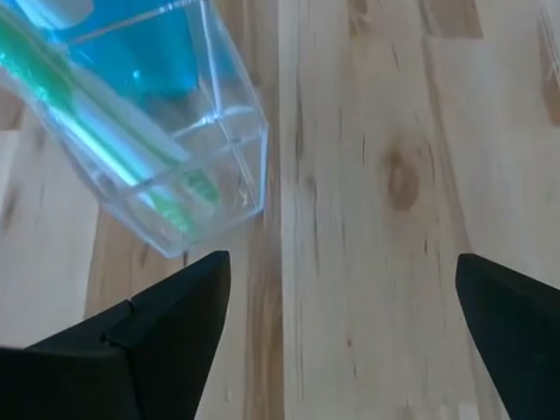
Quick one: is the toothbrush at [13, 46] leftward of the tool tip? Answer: yes
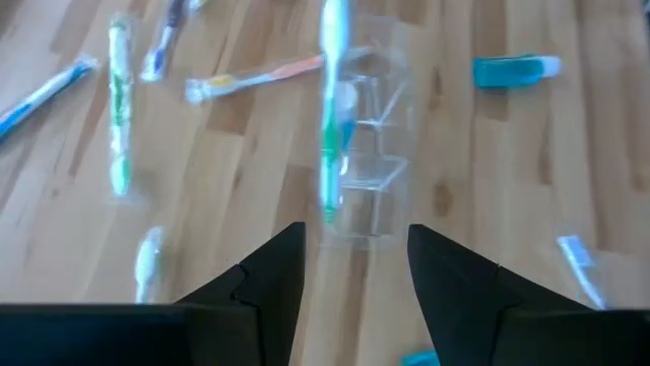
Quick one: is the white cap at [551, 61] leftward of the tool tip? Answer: no
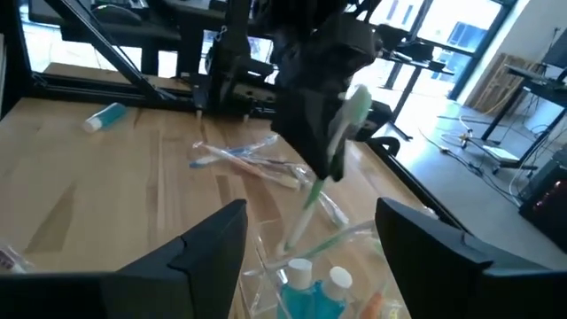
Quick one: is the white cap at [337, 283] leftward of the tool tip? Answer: no
